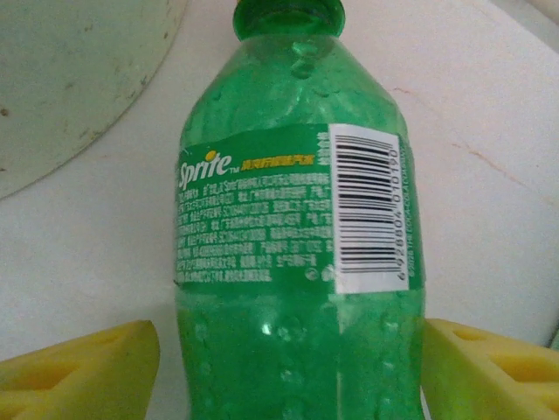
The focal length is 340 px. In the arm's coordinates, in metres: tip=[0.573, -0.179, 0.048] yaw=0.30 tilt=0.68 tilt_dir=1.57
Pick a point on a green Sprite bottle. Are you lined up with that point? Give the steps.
Green Sprite bottle: pixel (297, 263)
Where the gripper would land if it went straight down: (285, 337)
Gap right in the picture ≈ -0.006 m, after correcting for the viewing angle (in raw pixels, the point is right of the landing spot)
Gap up in the picture ≈ 0.019 m
Picture right, in the arm's axes = (cos(yaw), sin(yaw)) = (cos(0.30), sin(0.30)) = (0.955, 0.296)
Picture up, in the arm's axes = (-sin(yaw), cos(yaw)) = (-0.296, 0.955)
Move = gap right * picture right + gap up * picture up = -0.006 * (0.955, 0.296) + 0.019 * (-0.296, 0.955) = (-0.011, 0.016) m
Goal = tip + move = (0.573, -0.179) + (-0.011, 0.016) = (0.562, -0.163) m
Length of the move = sqrt((-0.011)^2 + 0.016^2) = 0.019 m
Lined up (within 0.02 m)? 0.019 < 0.02, so yes
